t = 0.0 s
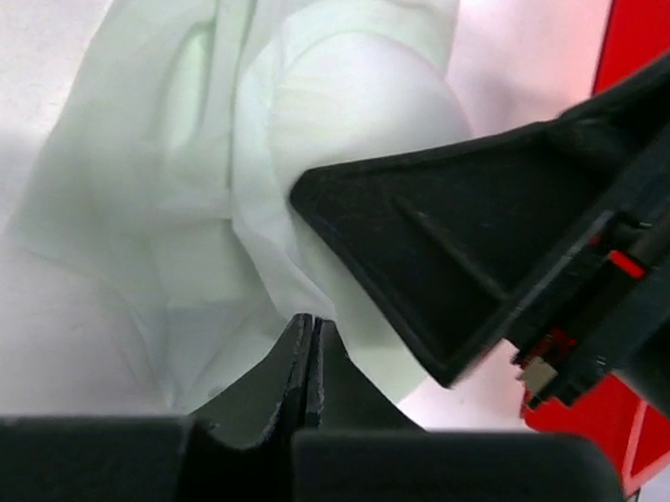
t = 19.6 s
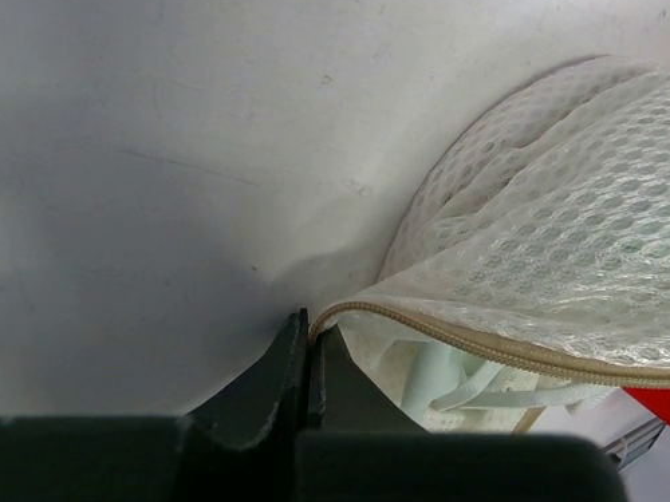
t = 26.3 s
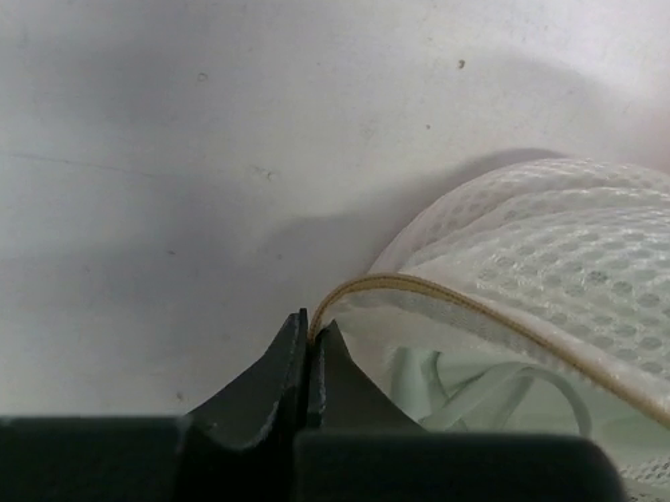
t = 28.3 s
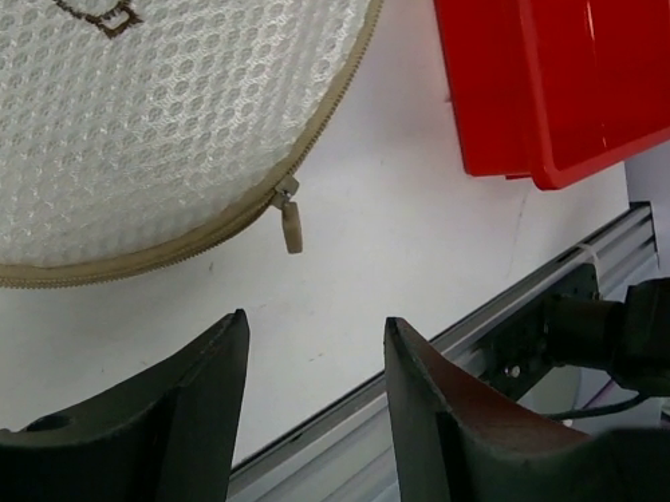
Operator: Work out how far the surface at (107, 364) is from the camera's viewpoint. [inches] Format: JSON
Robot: {"estimate_in": 9.7}
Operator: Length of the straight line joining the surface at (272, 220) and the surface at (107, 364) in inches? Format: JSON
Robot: {"estimate_in": 4.6}
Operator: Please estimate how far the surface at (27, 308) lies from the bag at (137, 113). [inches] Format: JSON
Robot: {"estimate_in": 5.6}
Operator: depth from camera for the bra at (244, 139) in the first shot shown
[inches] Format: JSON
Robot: {"estimate_in": 6.4}
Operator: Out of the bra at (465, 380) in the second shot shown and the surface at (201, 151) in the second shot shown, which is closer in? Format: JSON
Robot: {"estimate": "surface at (201, 151) in the second shot shown"}
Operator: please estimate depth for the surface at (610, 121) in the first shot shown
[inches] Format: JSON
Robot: {"estimate_in": 4.6}
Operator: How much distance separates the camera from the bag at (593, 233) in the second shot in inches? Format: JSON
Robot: {"estimate_in": 5.3}
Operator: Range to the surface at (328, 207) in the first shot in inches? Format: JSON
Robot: {"estimate_in": 6.1}
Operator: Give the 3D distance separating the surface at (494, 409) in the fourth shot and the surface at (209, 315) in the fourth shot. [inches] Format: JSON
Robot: {"estimate_in": 8.7}
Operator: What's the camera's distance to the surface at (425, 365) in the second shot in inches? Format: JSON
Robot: {"estimate_in": 6.3}
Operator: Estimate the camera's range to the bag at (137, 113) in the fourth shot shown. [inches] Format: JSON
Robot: {"estimate_in": 5.0}
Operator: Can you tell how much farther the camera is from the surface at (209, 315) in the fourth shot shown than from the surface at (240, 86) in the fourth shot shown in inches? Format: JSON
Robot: {"estimate_in": 5.9}
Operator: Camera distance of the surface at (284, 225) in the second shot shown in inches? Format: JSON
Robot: {"estimate_in": 5.1}
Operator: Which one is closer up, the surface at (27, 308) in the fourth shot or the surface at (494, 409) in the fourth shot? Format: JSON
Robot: {"estimate": "surface at (494, 409) in the fourth shot"}
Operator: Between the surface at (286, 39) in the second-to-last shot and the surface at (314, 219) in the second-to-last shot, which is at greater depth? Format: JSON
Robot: {"estimate": "surface at (314, 219) in the second-to-last shot"}
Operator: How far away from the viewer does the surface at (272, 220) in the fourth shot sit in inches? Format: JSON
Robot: {"estimate_in": 12.1}
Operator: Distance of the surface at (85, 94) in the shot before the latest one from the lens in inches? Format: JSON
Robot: {"estimate_in": 4.7}
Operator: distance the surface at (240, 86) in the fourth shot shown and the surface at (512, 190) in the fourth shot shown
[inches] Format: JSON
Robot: {"estimate_in": 15.0}
